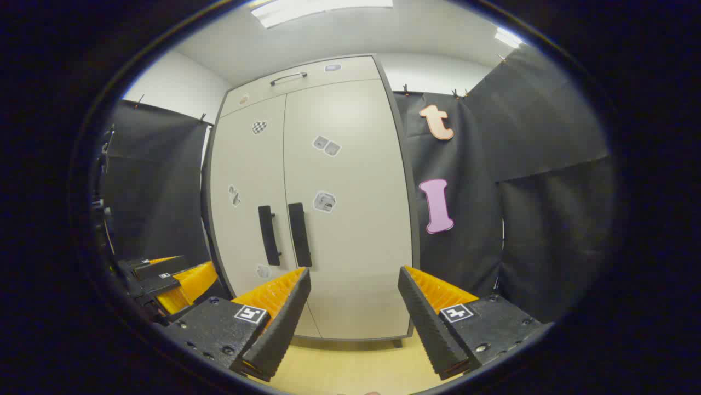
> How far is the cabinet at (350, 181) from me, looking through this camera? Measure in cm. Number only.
36.1
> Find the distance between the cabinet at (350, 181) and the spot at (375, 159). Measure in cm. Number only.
7.4
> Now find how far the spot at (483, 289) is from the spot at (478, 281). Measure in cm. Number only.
6.1
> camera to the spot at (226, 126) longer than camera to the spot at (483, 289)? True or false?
False.
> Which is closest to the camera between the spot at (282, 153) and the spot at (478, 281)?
spot at (282, 153)
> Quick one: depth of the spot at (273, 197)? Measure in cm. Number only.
37.7
